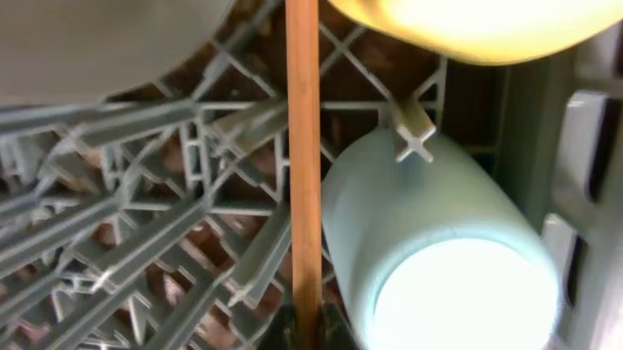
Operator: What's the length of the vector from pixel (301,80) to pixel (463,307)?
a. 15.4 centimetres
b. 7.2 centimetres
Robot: b. 7.2 centimetres
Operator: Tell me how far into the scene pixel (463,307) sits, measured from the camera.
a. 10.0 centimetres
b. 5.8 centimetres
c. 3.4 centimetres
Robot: a. 10.0 centimetres
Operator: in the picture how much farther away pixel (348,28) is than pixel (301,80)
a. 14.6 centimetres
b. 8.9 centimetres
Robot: b. 8.9 centimetres
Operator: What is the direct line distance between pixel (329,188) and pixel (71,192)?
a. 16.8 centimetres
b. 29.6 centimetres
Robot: a. 16.8 centimetres
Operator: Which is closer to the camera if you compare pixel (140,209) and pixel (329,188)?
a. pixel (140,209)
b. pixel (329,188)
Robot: b. pixel (329,188)
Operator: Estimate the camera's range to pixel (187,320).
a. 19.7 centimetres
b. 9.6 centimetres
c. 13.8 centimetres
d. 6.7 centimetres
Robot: a. 19.7 centimetres
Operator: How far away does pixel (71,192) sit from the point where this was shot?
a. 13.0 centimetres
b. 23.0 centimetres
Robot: b. 23.0 centimetres
